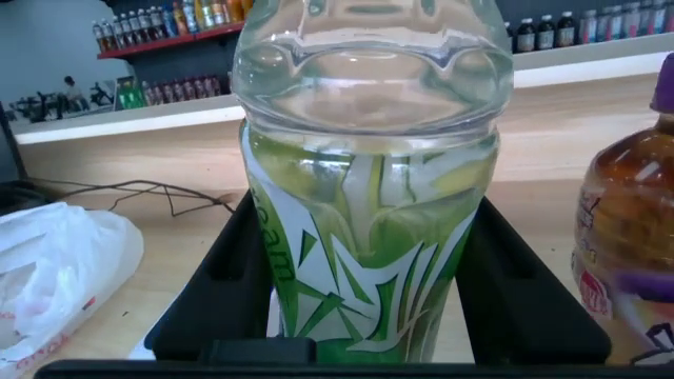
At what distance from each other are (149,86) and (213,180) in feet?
5.477

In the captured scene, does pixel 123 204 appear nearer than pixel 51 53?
Yes

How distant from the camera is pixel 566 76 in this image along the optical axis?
339 millimetres

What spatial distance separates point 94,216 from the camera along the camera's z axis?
1.549 ft

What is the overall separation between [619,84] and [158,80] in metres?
2.451

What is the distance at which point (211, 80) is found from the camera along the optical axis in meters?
2.013

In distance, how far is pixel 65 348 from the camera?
357mm

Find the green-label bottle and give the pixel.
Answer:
(369, 211)

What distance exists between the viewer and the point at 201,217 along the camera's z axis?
1.900ft

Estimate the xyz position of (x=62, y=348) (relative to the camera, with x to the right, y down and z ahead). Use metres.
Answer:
(-0.288, 0.170, 0.358)

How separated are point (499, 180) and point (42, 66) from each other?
3422 millimetres

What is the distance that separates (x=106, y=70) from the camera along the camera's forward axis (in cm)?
254.6

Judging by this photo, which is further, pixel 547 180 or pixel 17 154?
pixel 17 154

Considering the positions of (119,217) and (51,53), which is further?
(51,53)

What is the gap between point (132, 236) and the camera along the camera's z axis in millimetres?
462

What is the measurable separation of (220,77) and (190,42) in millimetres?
295

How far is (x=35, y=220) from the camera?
1.594 feet

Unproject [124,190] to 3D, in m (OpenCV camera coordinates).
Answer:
(-0.457, 0.004, 0.737)
